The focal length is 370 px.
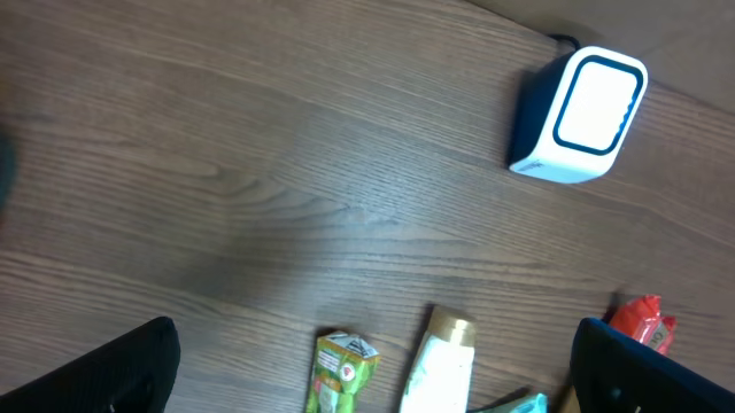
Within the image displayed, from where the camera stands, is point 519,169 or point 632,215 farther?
point 632,215

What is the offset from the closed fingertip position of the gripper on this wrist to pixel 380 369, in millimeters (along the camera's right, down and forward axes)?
(13, 137, 297)

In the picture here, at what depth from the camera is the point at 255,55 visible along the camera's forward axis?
0.369m

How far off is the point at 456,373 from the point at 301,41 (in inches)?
14.37

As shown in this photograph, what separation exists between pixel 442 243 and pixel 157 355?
1.135 feet

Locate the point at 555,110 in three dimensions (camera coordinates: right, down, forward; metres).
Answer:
(0.176, -0.092, 0.351)

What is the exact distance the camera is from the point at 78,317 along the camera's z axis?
33.8 centimetres

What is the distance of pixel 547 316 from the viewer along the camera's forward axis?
43.1cm

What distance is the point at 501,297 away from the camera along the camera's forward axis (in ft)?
1.376

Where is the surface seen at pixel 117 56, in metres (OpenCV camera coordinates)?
(-0.235, -0.142, 0.345)

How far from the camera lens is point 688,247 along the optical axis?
0.470 m

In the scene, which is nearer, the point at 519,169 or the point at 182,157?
the point at 182,157

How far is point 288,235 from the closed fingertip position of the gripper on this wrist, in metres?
0.290

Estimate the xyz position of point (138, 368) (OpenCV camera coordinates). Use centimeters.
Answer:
(-4.9, 3.4, 7.8)

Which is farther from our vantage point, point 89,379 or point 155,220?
point 155,220

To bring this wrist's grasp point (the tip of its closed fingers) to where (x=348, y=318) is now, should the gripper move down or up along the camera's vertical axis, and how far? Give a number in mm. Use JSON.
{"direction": "down", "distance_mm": 80}

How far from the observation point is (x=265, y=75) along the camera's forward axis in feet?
1.217

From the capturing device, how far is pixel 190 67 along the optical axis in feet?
1.172

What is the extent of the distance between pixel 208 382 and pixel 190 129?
0.807 ft

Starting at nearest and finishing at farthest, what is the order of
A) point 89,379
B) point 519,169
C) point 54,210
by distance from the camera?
point 89,379 → point 54,210 → point 519,169

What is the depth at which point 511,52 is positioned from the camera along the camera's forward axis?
0.423m

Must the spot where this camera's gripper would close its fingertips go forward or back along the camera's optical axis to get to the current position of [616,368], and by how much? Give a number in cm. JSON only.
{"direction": "back", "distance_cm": 2.0}

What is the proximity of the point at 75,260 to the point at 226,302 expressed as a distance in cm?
13.9

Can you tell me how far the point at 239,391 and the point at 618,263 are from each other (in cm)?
45.4

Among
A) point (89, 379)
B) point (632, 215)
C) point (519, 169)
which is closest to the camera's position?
point (89, 379)

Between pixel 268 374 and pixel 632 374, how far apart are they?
36.1cm

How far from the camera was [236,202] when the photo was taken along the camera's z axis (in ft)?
1.197
